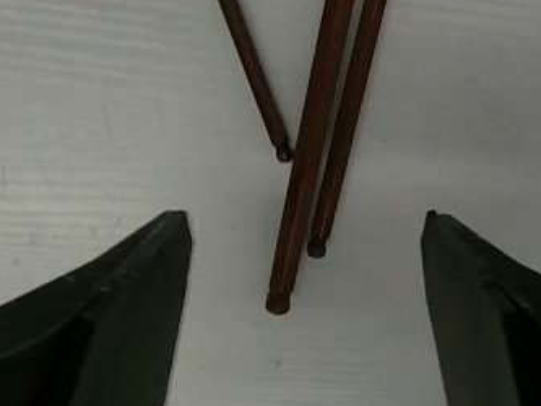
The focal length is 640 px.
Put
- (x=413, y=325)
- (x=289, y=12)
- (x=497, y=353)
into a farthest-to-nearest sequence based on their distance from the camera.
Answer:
(x=413, y=325), (x=289, y=12), (x=497, y=353)

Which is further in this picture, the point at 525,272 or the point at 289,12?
the point at 289,12

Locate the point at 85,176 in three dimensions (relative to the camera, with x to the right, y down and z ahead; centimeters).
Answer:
(-5.5, -0.8, 19.4)

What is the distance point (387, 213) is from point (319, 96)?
45 mm

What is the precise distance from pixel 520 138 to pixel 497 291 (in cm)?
10.8

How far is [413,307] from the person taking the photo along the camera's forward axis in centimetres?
21.1

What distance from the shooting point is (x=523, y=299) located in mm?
90

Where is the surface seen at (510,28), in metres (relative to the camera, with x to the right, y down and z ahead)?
(0.069, -0.050, 0.175)

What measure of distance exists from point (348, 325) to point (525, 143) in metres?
0.081

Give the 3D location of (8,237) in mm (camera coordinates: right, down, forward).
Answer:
(-80, 10, 202)

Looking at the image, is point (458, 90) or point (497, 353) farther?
point (458, 90)

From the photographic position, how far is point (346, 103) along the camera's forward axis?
0.180 meters

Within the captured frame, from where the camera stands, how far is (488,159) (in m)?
0.191

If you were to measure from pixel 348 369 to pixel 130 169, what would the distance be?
3.87 inches

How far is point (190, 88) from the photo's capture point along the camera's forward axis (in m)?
0.183

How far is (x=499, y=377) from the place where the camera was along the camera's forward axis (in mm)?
88

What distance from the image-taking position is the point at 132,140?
18.9 cm

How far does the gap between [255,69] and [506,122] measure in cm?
7.6

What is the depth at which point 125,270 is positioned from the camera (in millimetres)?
106

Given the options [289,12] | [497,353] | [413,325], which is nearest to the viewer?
[497,353]

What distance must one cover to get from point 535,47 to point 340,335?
0.359 ft

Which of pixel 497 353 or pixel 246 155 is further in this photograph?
pixel 246 155

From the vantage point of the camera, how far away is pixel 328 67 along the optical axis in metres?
0.174
